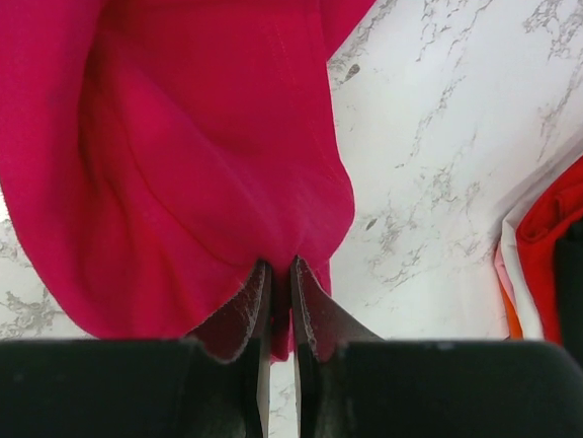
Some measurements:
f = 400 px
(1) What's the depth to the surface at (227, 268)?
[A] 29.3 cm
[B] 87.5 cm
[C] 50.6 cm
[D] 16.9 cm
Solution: [D]
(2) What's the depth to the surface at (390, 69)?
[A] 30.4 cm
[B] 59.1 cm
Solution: [A]
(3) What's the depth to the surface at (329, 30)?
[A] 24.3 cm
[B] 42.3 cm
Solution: [A]
